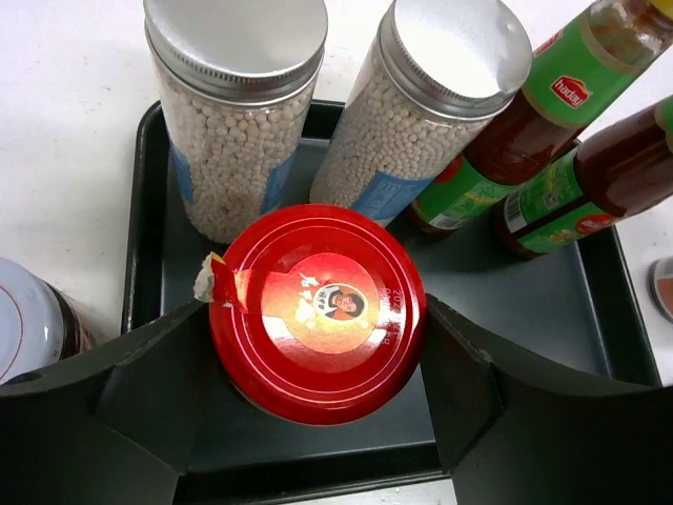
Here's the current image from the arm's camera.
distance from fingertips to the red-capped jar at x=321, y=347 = 4 centimeters
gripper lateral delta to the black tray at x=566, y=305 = Right 18 centimeters
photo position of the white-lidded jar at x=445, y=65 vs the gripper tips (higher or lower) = Higher
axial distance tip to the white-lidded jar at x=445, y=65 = 6 centimeters
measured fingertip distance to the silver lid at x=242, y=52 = 9 centimeters
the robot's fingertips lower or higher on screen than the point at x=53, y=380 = Higher
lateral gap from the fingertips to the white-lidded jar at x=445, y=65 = Right 5 centimeters
